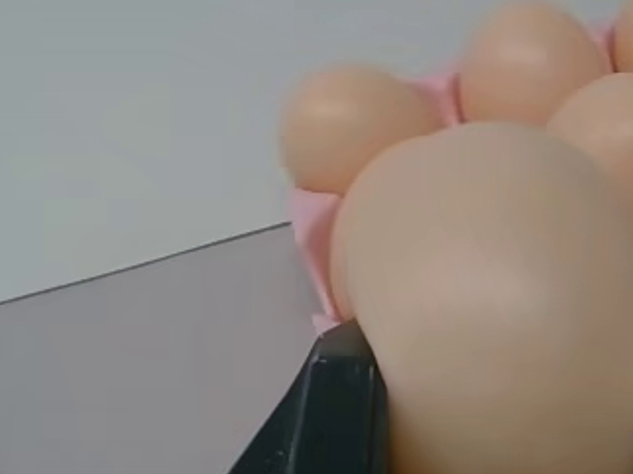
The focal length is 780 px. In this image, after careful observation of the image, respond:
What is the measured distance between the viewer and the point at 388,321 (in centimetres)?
8.1

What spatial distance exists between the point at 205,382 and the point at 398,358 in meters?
0.110

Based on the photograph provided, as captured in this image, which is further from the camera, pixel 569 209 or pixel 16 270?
pixel 16 270

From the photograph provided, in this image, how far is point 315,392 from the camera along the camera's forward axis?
75 millimetres

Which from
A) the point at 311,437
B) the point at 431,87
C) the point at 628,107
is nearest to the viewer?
the point at 311,437

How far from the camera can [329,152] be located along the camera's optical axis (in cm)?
18.8

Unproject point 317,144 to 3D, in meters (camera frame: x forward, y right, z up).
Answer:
(0.191, 0.001, 0.022)

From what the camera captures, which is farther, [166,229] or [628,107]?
[166,229]

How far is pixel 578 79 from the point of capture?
183mm

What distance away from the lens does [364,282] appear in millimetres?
88

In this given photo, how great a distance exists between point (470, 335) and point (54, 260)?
17.8 cm

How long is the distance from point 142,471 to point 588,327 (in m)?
0.121

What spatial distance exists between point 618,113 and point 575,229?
8.7cm

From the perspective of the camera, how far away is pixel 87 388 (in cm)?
19.1

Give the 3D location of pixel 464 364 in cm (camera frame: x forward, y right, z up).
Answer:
(7.4, 1.5, -1.3)

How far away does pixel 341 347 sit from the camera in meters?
0.083

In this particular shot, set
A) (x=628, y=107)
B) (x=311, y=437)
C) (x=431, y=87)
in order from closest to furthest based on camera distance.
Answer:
1. (x=311, y=437)
2. (x=628, y=107)
3. (x=431, y=87)

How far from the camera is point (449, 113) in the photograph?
0.206 meters

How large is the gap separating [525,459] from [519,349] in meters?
0.011

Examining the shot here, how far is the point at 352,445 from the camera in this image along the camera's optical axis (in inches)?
2.68

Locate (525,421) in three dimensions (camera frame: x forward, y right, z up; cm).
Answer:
(7.2, 2.0, -1.8)

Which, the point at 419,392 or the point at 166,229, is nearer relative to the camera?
the point at 419,392

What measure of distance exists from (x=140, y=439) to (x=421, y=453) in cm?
11.1
